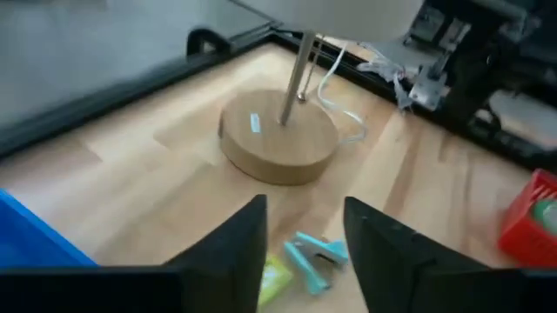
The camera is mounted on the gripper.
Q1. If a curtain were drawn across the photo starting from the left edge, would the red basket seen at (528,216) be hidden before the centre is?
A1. no

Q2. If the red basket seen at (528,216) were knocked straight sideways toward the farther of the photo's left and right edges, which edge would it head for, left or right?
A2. left

